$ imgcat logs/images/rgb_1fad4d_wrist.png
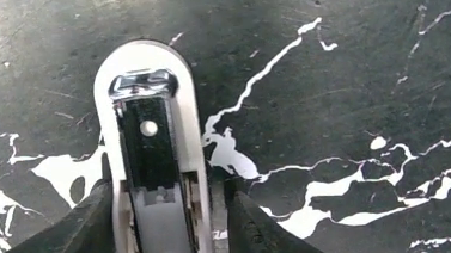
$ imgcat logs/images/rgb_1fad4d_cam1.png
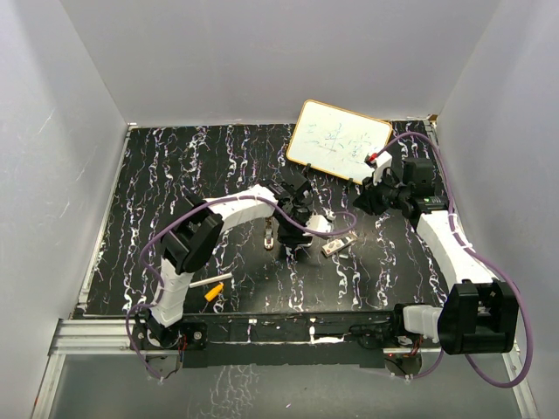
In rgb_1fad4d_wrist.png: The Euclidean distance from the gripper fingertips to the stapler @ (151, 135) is 3.2cm.
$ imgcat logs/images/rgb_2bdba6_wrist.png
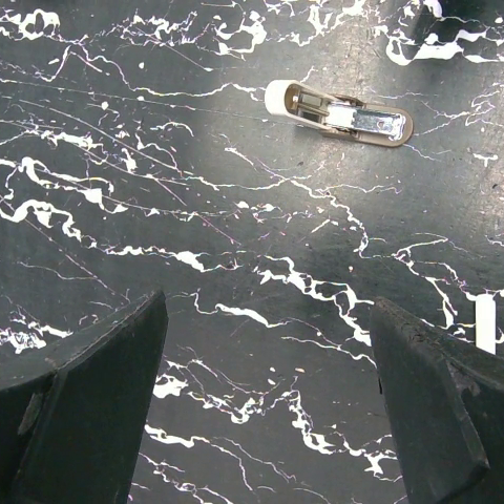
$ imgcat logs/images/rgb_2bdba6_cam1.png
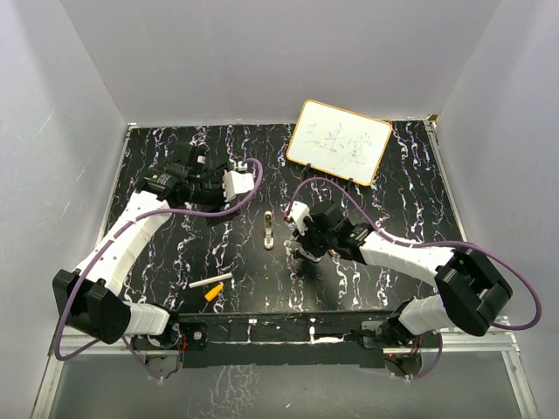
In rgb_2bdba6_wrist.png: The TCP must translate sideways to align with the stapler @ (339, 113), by 4.9cm right.
